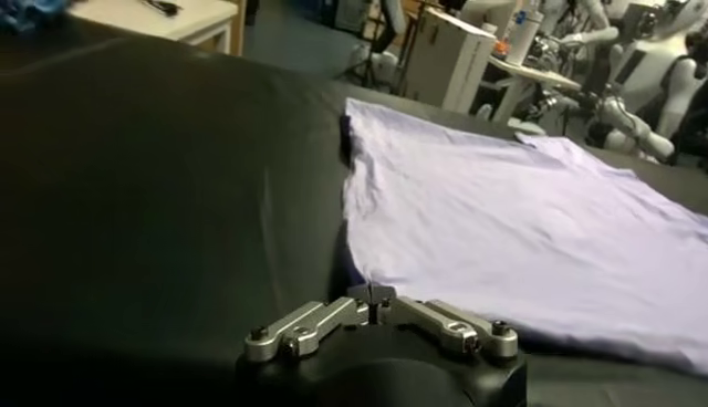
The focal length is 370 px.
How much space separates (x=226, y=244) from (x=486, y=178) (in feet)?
1.107

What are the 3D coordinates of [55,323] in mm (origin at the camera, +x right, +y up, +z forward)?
(-164, -65, 197)

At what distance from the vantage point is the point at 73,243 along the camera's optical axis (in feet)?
0.792

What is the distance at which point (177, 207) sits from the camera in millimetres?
294

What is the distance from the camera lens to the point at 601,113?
1.626 m

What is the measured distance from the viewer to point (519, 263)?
33.0 centimetres

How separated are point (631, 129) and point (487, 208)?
169.4 cm

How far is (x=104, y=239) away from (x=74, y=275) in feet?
0.113

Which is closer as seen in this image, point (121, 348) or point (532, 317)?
point (121, 348)

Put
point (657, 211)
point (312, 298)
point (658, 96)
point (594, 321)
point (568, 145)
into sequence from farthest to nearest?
point (658, 96)
point (568, 145)
point (657, 211)
point (594, 321)
point (312, 298)

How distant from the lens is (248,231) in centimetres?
29.1

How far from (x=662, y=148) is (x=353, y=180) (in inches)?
77.05

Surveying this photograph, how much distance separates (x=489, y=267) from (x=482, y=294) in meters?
0.036

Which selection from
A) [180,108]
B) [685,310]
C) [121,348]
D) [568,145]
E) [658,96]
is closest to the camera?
[121,348]

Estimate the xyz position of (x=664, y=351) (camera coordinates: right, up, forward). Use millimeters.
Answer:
(242, -115, 282)

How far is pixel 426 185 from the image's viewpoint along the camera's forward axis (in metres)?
0.416

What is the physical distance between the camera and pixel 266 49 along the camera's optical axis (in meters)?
3.884

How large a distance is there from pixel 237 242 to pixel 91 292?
9.5 cm

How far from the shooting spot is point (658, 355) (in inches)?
10.97

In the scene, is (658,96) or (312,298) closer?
(312,298)

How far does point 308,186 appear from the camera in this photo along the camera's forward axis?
14.38 inches

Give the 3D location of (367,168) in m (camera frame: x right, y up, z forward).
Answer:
(0.015, 0.041, 0.411)

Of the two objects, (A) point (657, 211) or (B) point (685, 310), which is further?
(A) point (657, 211)
